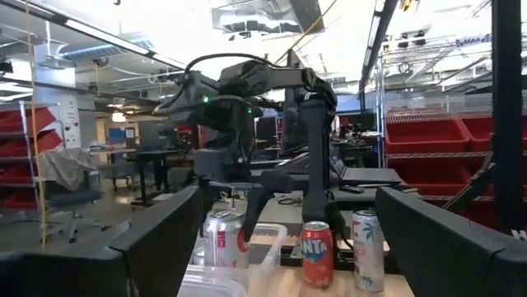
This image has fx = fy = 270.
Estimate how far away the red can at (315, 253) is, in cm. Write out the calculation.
Actual size ≈ 6.1 cm
Edge pixels: (302, 254), (332, 253)
Size in pixels = √((332 − 302)² + (254 − 253)²) = 30 px
Distance from the camera = focal length × actual size ÷ size in pixels = 270 × 6.1 ÷ 30 = 54.9 cm
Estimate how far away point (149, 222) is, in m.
0.07
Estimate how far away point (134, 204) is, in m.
4.48
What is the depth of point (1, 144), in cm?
337.1
